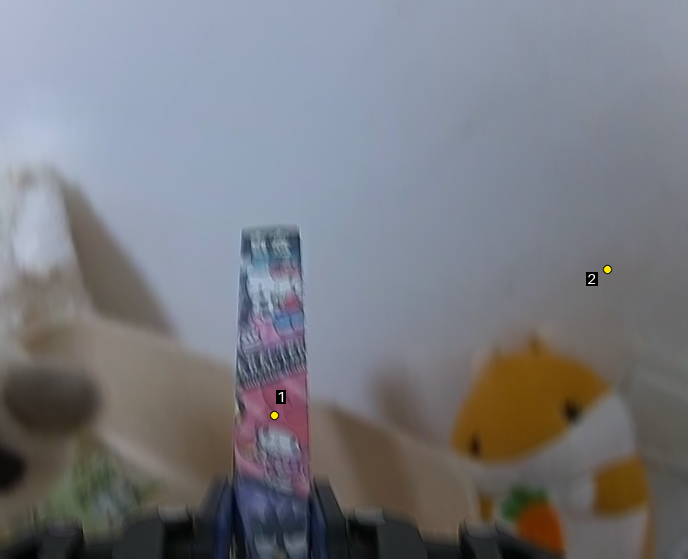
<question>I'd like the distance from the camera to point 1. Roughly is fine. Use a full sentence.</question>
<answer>As far as I can tell, point 1 is 5 inches from the camera.</answer>
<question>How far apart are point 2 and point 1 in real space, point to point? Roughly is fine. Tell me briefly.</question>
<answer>The distance of point 2 from point 1 is about 9 inches.</answer>
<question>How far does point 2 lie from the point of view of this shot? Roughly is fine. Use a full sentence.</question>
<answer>The estimated depth of point 2 from the camera is 11 inches.</answer>
